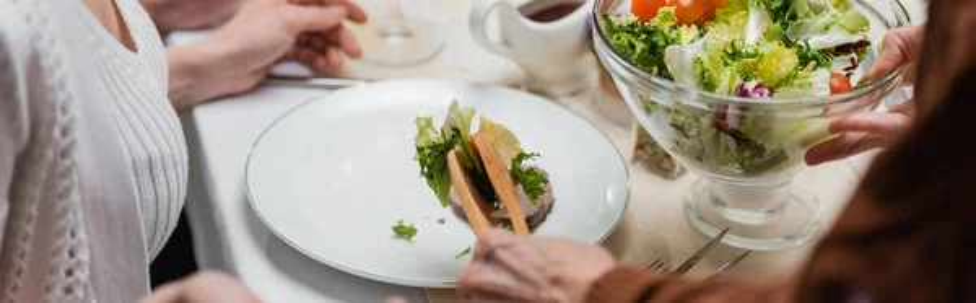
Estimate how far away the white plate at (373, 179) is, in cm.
101.5
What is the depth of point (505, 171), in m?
0.935
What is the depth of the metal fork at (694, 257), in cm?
92.1
